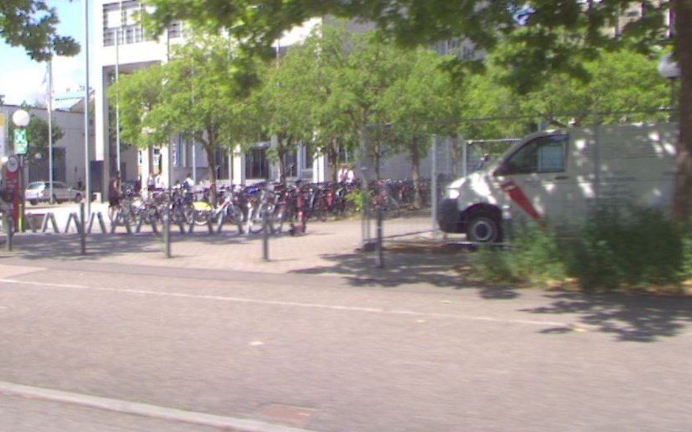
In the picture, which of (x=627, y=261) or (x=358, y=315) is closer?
(x=358, y=315)

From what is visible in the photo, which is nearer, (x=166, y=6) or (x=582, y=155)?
(x=166, y=6)

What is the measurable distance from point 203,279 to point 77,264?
7.83ft

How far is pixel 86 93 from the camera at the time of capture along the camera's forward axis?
2922 centimetres

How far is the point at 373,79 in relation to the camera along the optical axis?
2852 cm

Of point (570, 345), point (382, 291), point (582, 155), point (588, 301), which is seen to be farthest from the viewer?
point (582, 155)

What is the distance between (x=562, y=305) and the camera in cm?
853

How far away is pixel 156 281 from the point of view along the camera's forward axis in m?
9.90

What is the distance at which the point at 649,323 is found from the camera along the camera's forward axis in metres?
7.70

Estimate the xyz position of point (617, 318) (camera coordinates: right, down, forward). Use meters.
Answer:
(2.35, 0.87, 7.87)

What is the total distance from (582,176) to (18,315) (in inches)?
351

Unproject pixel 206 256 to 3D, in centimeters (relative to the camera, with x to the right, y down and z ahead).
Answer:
(-210, 59, 1224)

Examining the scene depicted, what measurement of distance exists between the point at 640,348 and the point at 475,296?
2459 millimetres

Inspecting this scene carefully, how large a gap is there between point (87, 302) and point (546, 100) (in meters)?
22.0

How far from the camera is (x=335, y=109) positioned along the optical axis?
933 inches

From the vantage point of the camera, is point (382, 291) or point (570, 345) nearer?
point (570, 345)

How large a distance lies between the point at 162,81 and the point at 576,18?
49.7 ft

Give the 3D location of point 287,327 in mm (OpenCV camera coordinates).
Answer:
(-521, 939, 7305)

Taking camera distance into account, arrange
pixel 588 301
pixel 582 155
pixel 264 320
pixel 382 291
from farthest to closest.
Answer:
pixel 582 155
pixel 382 291
pixel 588 301
pixel 264 320

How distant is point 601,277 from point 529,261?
779 millimetres

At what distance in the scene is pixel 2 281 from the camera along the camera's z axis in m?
9.80

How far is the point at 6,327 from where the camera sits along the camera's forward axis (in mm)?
7155

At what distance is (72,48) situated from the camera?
1784cm
